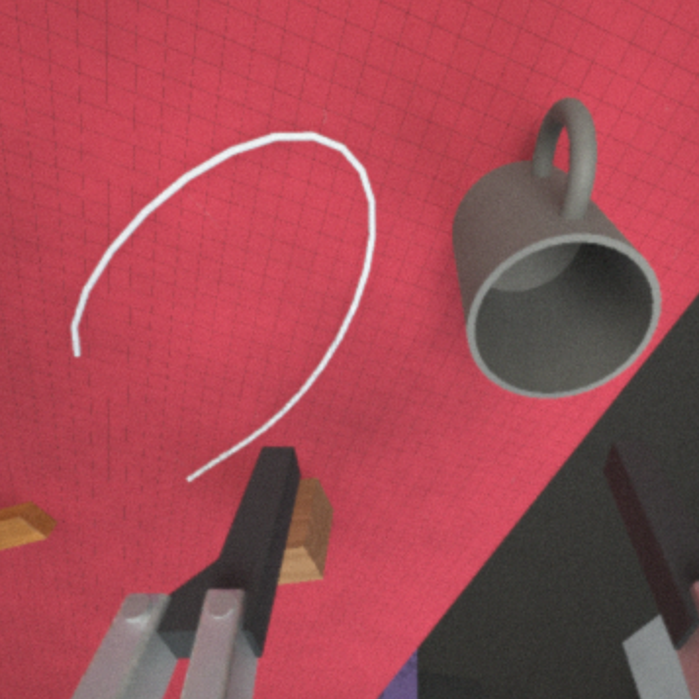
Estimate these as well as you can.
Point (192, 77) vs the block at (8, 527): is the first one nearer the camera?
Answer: yep
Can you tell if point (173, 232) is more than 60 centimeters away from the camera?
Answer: nope
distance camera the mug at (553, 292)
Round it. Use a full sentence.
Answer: The camera is separated from the mug at (553, 292) by 27 centimeters.
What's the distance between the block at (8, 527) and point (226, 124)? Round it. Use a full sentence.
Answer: In the real scene, the block at (8, 527) and point (226, 124) are separated by 39 centimeters, point to point.
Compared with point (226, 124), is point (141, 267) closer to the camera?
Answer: nope
